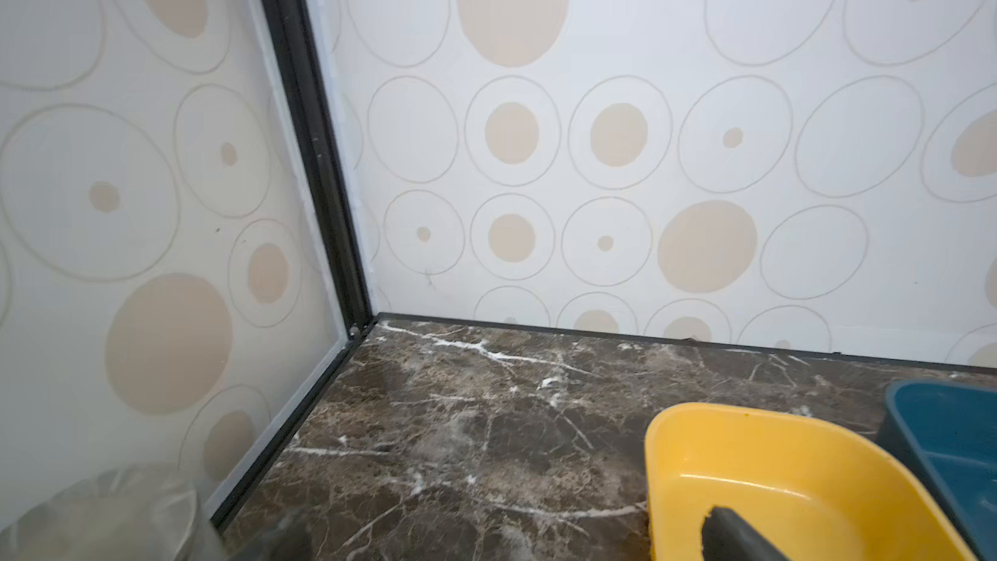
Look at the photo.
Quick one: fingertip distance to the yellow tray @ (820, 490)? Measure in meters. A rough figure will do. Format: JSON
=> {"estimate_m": 0.32}
